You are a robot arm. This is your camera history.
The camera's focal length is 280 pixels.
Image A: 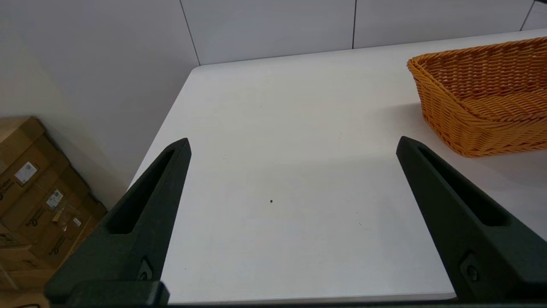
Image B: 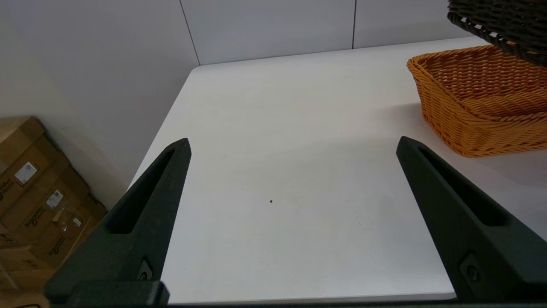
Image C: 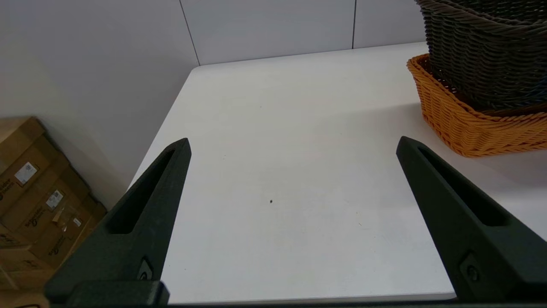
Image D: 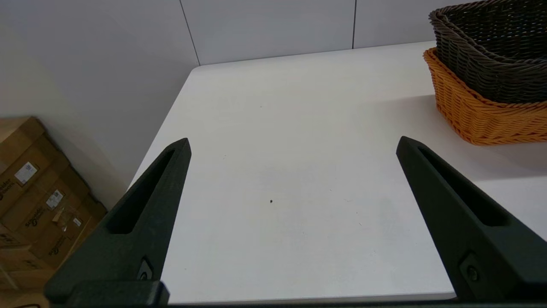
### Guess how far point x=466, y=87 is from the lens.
0.369 metres

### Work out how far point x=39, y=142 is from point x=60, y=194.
0.194 metres

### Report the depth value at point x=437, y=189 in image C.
0.095 metres

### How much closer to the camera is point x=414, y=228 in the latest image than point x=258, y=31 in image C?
0.334 metres

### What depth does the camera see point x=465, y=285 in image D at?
0.079 metres

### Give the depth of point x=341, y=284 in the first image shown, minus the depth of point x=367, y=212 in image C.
-0.059 metres

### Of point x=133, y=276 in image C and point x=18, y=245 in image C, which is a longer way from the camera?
Point x=18, y=245 in image C

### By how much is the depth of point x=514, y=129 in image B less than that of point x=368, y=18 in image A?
0.320 metres

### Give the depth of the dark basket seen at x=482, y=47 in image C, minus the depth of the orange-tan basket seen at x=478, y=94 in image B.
-0.177 metres

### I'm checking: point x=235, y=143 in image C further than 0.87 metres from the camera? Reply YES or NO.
NO

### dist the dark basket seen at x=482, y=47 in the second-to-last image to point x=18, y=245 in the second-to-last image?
1.189 metres

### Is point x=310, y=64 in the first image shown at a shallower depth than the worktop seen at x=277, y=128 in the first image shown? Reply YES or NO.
NO

